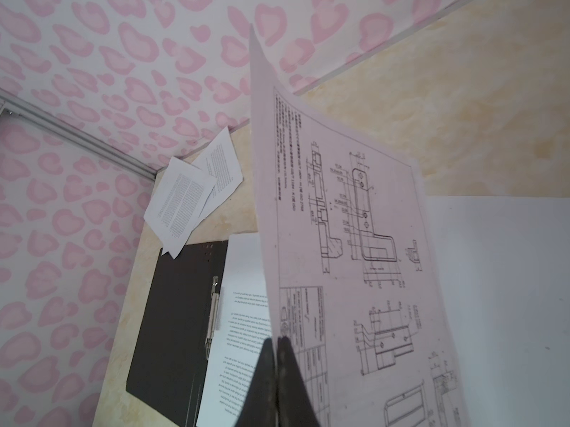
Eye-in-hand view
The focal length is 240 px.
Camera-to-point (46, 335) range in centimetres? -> 57.4 centimeters
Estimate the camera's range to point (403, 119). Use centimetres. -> 35.4 centimeters
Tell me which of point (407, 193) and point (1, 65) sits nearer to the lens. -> Point (407, 193)
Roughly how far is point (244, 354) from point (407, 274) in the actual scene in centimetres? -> 29.7 centimeters
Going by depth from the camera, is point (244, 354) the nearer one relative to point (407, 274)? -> No
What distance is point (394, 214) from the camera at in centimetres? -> 18.9 centimeters
